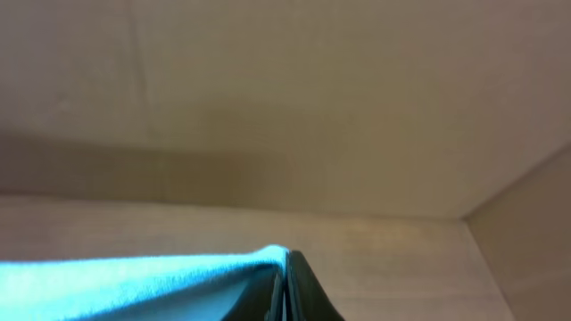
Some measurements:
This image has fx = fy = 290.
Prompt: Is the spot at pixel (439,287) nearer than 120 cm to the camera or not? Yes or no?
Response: yes

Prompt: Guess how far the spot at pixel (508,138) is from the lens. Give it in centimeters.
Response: about 46.3 cm

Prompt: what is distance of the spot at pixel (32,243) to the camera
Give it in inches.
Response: about 18.3 in

